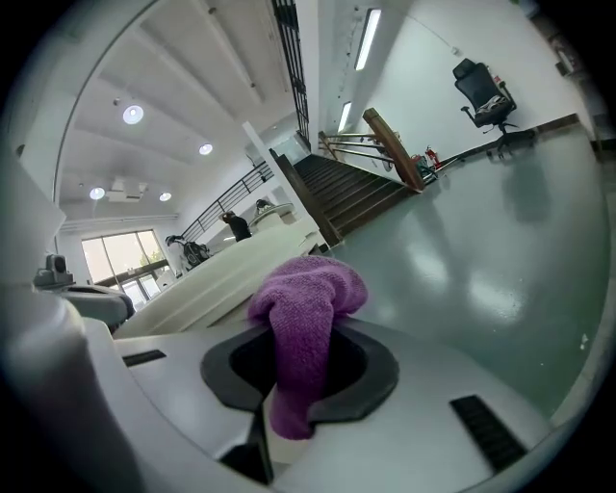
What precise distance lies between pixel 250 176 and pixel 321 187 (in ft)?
14.067

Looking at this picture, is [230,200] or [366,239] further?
[230,200]

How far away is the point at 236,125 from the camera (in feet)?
16.127

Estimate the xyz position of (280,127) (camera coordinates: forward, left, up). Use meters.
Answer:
(5.571, 1.147, 5.251)

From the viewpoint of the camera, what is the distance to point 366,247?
113.7 centimetres

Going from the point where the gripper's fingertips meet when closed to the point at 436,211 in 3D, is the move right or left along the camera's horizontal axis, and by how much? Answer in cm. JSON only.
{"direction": "right", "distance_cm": 102.9}

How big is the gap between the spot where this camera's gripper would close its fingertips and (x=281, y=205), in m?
1.693

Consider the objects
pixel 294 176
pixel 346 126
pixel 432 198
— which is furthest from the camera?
pixel 346 126

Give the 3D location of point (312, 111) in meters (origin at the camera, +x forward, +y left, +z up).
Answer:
(2.638, -0.150, 2.990)

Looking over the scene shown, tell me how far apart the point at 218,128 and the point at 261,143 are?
5.394 metres

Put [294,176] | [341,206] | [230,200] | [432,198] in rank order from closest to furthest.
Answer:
[432,198] < [294,176] < [341,206] < [230,200]

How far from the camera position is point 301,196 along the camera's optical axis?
167.7 centimetres

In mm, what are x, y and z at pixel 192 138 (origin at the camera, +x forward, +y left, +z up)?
(3985, 4361, 4009)

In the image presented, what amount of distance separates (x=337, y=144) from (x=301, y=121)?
81.41 inches

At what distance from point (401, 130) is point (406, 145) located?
1.163 ft

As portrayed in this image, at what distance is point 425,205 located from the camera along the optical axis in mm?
1089

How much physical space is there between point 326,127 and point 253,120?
382.7cm

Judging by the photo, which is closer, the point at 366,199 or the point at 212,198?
the point at 366,199

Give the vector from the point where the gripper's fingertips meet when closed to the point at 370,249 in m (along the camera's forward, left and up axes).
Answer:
(0.964, -0.505, -0.003)

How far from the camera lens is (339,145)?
330.2cm

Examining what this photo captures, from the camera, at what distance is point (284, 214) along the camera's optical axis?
6.885 ft

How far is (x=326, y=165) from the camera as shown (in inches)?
143.26

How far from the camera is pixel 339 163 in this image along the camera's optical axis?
3.300m

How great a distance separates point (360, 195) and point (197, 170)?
7.489 m

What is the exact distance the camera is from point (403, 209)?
1.374m

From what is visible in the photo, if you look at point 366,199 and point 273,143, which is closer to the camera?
point 366,199
